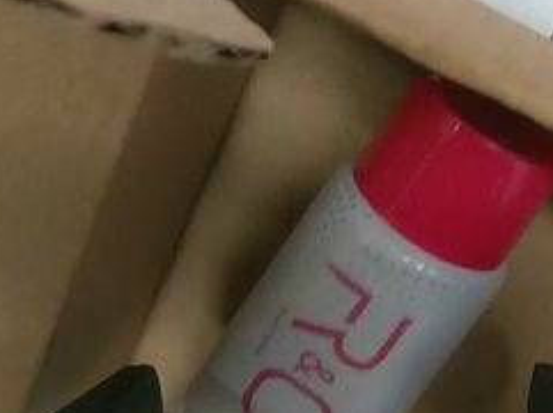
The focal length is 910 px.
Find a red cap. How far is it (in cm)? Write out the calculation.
Position in the image: (460, 170)
Edges: (390, 123), (528, 222)
Span in the image = √((528 - 390)² + (222 - 123)²) = 170 px
Physical span ≈ 2.5 cm
Distance = focal length × physical span / span in the image = 910 × 2.5 / 170 = 13.4 cm
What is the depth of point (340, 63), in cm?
15.5
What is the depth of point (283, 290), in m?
0.142
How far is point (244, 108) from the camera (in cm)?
16.0
